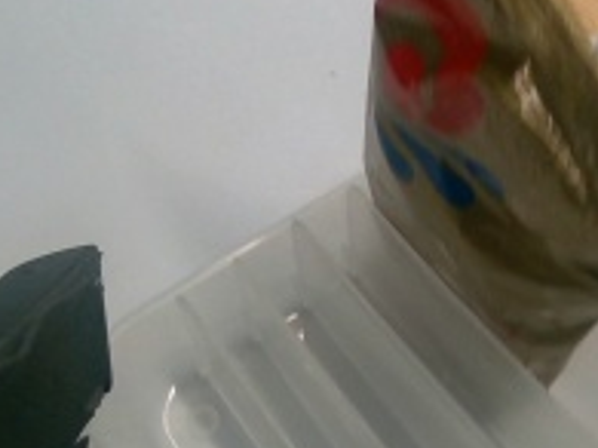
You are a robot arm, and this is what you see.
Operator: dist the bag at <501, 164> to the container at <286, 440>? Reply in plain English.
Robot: roughly 0.145m
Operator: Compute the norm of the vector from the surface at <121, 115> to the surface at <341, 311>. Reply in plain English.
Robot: Looks like 0.157m.
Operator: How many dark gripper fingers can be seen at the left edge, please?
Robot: Just one
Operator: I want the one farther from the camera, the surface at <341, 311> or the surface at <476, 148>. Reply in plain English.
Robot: The more distant is the surface at <341, 311>.
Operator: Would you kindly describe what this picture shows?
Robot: A shiny gold-brown packet with red and blue markings is beside a translucent plastic tray with dividers, on a pale surface.
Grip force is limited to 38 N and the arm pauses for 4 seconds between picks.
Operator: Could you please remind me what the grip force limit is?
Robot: 38 N
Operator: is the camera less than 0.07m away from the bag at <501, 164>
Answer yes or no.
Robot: no
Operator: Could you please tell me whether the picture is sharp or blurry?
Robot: The picture is rather blurry and soft.
